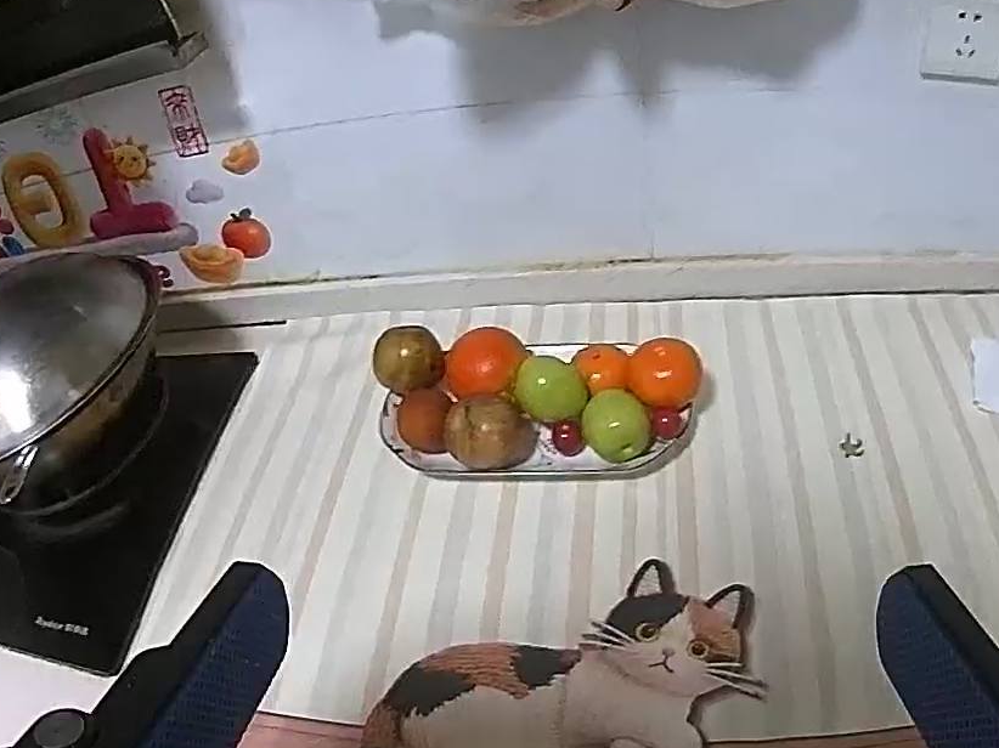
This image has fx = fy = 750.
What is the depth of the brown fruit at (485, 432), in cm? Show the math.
Physical size ≈ 7.7 cm
Endpoints: (444, 432), (535, 432)
Size in pixels = 535 − 444 = 91 px
Depth = focal length × physical size / size in pixels = 750 × 7.7 / 91 = 63.5 cm
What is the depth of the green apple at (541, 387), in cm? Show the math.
Physical size ≈ 6.3 cm
Endpoints: (514, 378), (585, 402)
Size in pixels = √((585 − 514)² + (402 − 378)²) = 75 px
Depth = focal length × physical size / size in pixels = 750 × 6.3 / 75 = 63.0 cm
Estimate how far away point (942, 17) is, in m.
0.589
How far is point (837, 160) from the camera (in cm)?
70.7
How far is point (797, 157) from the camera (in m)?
0.707
